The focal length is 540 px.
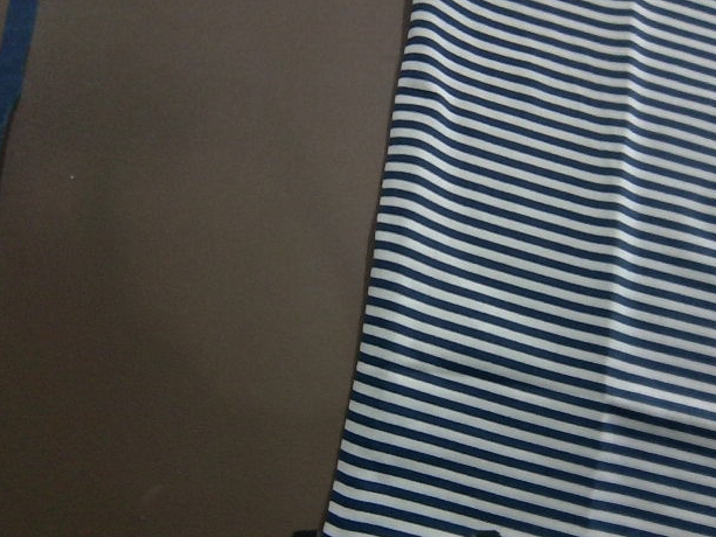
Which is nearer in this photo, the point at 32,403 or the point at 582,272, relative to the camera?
the point at 32,403

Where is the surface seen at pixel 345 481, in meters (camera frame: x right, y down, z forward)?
(-0.004, 0.069, 0.177)

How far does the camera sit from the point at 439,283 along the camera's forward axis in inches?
7.42

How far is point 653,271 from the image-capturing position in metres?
0.196

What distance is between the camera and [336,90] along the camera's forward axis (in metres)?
0.196

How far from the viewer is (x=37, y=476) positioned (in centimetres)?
17.0

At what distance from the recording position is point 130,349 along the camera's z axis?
178 millimetres

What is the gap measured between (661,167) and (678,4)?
0.223 feet

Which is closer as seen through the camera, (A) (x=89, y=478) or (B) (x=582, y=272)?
(A) (x=89, y=478)

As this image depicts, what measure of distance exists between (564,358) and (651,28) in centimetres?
13.3

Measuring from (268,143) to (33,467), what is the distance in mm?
130

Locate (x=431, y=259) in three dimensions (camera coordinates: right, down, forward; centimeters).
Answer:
(2.6, -0.3, 18.9)

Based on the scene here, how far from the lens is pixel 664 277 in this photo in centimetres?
19.6

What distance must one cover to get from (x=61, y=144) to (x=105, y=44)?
0.129 feet

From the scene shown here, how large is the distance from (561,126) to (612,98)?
23 millimetres

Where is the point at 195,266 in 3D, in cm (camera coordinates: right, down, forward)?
(-5.5, -0.1, 18.3)

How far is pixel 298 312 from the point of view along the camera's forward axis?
184 mm

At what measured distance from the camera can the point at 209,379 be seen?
178 millimetres

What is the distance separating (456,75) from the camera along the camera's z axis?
20.0 cm

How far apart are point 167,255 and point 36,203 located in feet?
0.155
